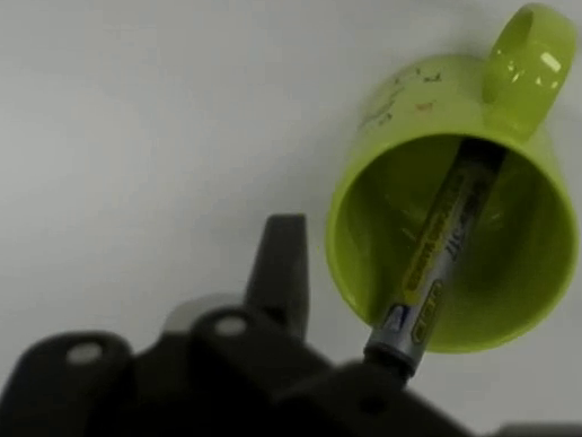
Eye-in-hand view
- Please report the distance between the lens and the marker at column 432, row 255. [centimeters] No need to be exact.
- 29 centimeters.
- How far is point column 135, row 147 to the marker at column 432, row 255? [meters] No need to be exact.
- 0.17 meters.
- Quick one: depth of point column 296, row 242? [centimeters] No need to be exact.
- 15 centimeters.
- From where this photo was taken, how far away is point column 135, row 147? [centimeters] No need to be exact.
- 39 centimeters.
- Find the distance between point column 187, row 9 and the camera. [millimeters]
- 360 millimeters.
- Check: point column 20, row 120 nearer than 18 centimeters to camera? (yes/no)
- No.
